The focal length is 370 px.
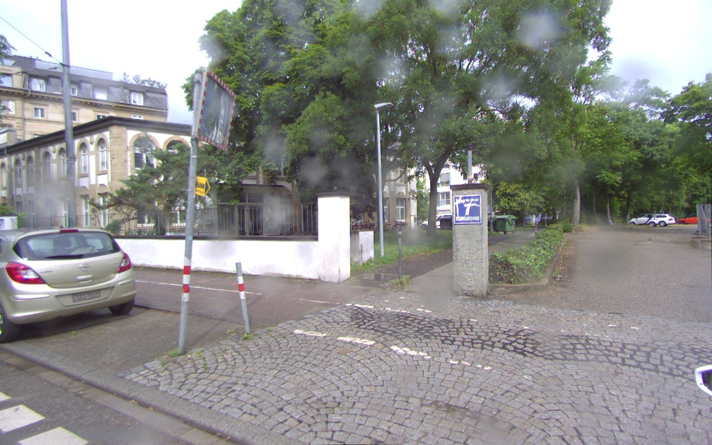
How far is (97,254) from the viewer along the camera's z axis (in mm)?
5508

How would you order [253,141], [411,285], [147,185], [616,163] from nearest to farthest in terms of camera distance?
[411,285] < [147,185] < [253,141] < [616,163]

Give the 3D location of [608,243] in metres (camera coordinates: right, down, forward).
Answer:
(11.01, 0.79, 16.10)

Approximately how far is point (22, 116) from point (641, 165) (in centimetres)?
6620

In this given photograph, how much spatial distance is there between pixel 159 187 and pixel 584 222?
102 ft

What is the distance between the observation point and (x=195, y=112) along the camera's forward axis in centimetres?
380

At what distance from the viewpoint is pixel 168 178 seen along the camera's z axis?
761 inches

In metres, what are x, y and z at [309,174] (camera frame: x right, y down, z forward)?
(-2.50, -2.51, 18.61)

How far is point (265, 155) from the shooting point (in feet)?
62.9

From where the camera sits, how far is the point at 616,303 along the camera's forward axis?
563 cm

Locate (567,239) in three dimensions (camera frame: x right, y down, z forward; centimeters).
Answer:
(1036, 69, 1813)

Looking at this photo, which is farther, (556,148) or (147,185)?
(147,185)

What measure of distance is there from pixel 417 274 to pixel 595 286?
3.34 m

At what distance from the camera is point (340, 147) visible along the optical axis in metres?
15.2

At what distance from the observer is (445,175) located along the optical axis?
205ft

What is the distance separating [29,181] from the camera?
29.7m

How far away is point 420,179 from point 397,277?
157ft

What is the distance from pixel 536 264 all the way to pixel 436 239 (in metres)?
8.50

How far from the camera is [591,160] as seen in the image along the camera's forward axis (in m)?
29.9

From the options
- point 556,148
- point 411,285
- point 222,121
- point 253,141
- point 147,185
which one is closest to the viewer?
point 222,121

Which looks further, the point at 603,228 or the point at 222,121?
the point at 603,228

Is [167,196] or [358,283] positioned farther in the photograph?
[167,196]

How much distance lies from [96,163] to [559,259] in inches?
1098
